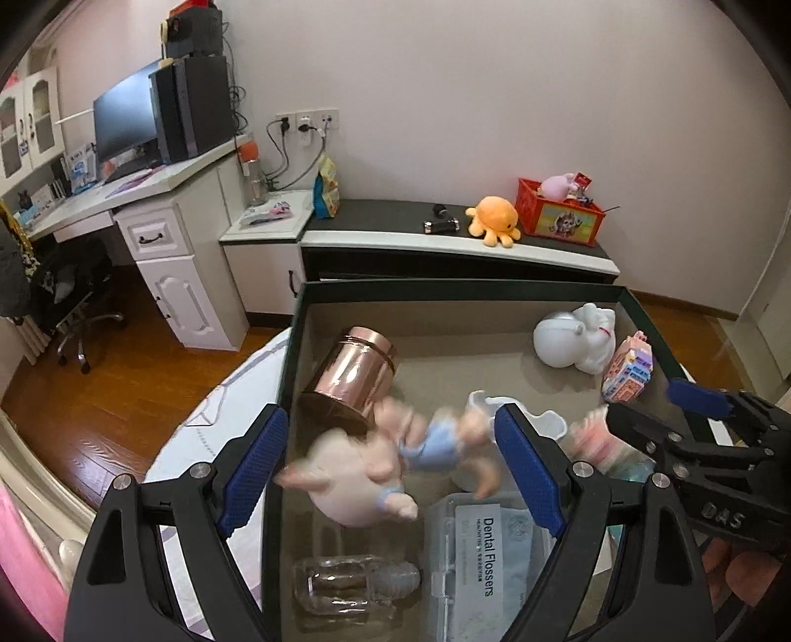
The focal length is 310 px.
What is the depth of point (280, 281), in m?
1.04
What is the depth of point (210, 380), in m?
1.02
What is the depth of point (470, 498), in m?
0.12
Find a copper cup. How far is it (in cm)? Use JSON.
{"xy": [355, 375], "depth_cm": 16.3}
